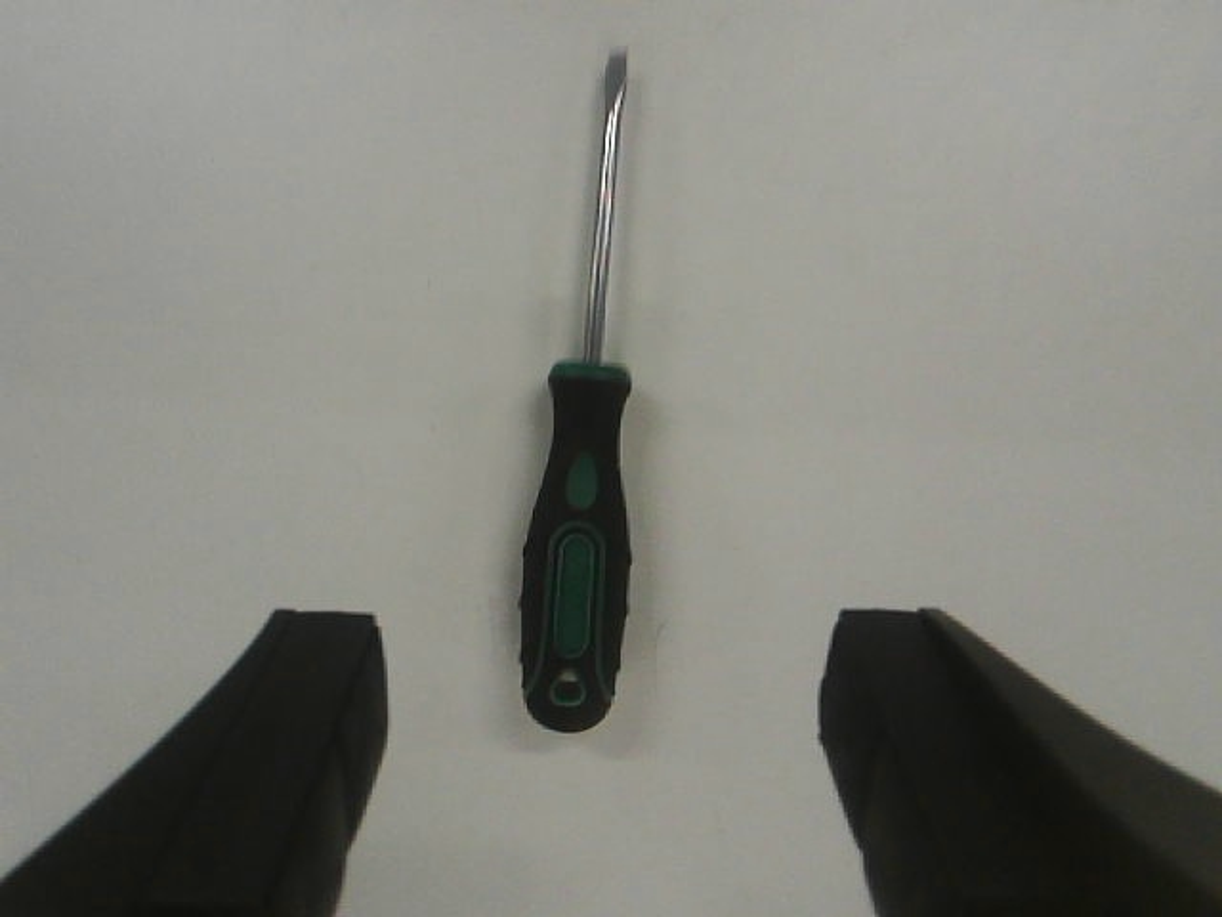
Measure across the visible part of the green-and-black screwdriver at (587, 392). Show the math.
Real span ≈ 20.5 cm
Edge pixels: (563, 730), (613, 54)
Span in pixels = √((613 - 563)² + (730 - 54)²) = 678 px
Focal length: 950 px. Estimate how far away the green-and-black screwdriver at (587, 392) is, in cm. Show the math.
Depth = focal length × real span / span in pixels = 950 × 20.5 / 678 = 28.7 cm
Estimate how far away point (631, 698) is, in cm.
29.4
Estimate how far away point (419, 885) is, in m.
0.29
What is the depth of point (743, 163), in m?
0.30
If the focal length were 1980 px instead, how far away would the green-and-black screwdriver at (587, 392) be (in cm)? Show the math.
Depth = focal length × real span / span in pixels = 1980 × 20.5 / 678 = 59.9 cm
